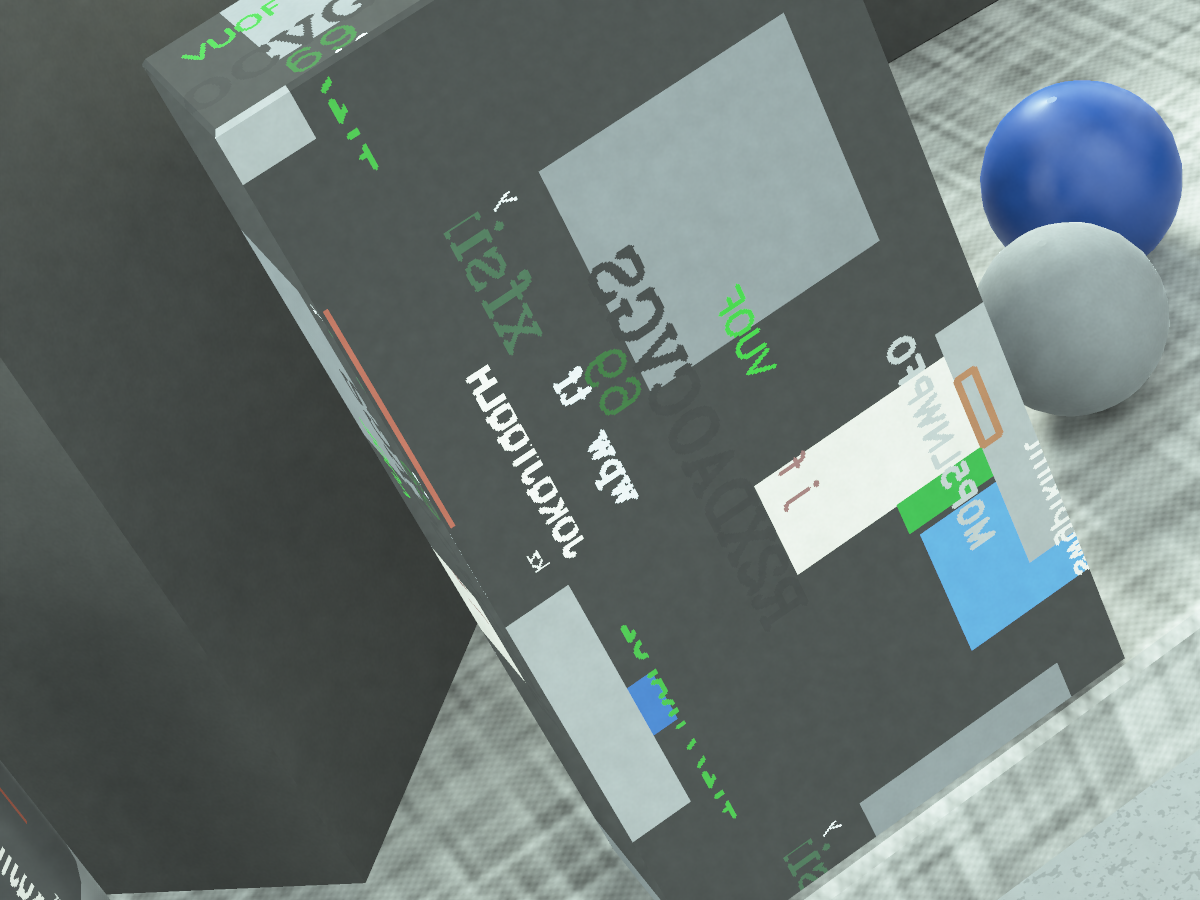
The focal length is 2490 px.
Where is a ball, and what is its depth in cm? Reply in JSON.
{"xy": [1076, 316], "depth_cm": 49.3}
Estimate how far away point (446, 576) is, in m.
0.540
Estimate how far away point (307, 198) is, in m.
0.353
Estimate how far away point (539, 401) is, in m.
0.384
